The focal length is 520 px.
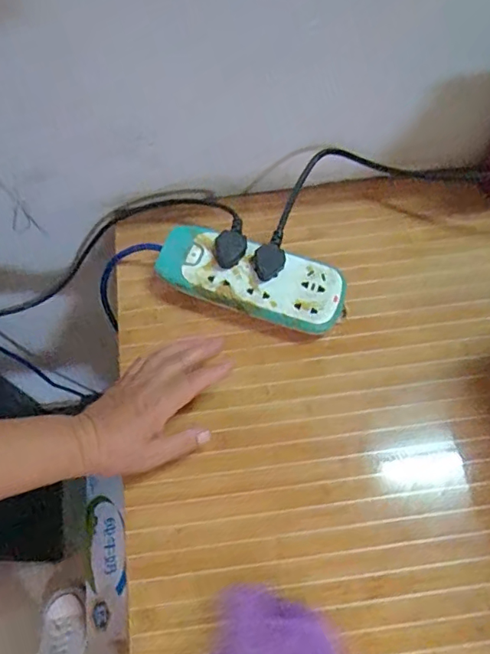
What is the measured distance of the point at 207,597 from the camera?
0.43 meters

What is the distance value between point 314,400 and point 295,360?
45mm

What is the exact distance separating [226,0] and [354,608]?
50.8 cm

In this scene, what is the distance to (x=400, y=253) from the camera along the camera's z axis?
1.872 ft

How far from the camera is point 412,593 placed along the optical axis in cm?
43.0

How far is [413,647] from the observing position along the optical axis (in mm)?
415

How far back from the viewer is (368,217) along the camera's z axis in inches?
23.20

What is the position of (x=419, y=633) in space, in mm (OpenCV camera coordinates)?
(141, 249, 419)

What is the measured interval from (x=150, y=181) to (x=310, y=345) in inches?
9.81

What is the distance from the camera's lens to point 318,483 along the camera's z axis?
1.545 ft

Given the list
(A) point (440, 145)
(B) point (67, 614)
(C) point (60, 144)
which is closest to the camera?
(C) point (60, 144)

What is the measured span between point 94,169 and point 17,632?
43.56 inches

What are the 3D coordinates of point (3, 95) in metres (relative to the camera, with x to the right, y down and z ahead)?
(-0.198, -0.190, 0.423)

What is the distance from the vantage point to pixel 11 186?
541 mm

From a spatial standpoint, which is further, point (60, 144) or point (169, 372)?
point (60, 144)

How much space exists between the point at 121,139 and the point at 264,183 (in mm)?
168

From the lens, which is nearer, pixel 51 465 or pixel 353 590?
pixel 51 465

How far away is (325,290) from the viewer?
1.689 feet

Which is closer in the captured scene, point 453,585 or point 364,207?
point 453,585

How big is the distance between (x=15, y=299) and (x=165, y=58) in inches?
16.75

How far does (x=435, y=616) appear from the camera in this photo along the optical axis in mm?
423

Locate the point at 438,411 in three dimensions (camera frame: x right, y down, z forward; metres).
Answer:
(0.185, 0.081, 0.494)

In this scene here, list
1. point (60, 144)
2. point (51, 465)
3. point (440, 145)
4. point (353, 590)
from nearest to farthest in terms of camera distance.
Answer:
1. point (51, 465)
2. point (353, 590)
3. point (60, 144)
4. point (440, 145)
